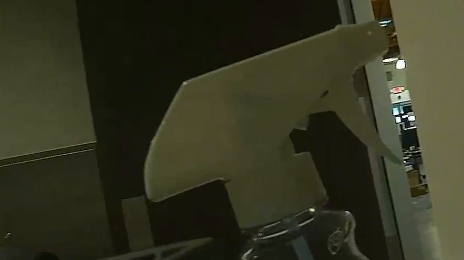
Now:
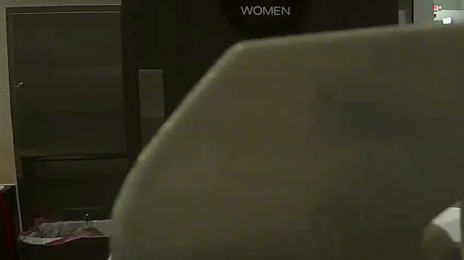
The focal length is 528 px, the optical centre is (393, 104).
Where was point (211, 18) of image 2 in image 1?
hidden
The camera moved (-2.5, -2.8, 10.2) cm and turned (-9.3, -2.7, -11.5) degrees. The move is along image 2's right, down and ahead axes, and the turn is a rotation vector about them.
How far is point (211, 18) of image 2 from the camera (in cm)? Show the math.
In image 1: hidden, so can't triangulate
Estimated depth ≈ 168.4 cm
